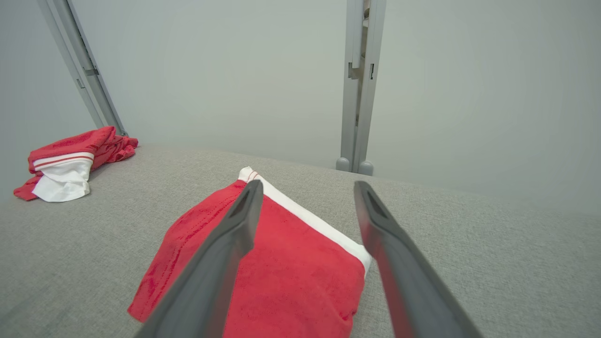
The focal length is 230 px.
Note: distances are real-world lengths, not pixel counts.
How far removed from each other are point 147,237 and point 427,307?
31.1 centimetres

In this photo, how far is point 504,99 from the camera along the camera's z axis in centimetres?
48.5

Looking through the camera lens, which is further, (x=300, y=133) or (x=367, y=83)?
(x=300, y=133)

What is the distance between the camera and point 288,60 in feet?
1.992

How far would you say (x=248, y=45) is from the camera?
24.57 inches

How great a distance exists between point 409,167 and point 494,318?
491 mm

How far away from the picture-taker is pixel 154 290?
0.565 feet

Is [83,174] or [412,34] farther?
[412,34]

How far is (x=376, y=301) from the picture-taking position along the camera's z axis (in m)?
0.199

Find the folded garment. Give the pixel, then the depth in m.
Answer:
(281,277), 0.169 m

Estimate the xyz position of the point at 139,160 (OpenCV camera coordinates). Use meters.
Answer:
(-0.323, -0.015, 0.460)

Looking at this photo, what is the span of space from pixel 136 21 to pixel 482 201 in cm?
100.5

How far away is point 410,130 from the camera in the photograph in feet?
1.929

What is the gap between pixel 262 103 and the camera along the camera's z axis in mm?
696

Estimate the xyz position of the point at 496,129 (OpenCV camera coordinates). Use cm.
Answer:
(44.9, -8.8, 51.8)

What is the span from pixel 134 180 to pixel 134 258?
0.616 ft

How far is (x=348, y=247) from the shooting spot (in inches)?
7.66

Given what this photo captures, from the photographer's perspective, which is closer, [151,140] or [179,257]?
[179,257]
